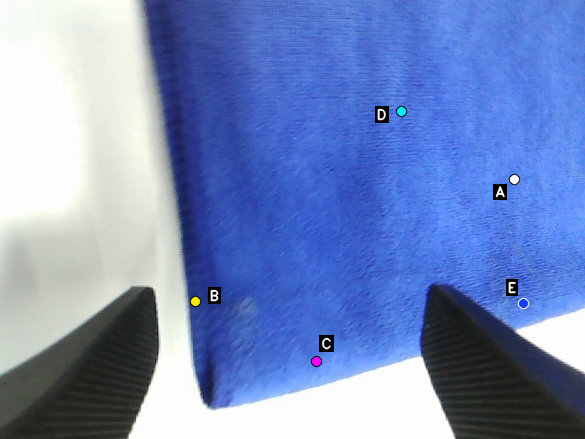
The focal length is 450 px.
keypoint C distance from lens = 16.6 cm
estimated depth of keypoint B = 15.0 cm
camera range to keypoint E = 20.2 cm
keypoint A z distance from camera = 19.5 cm
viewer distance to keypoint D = 17.0 cm
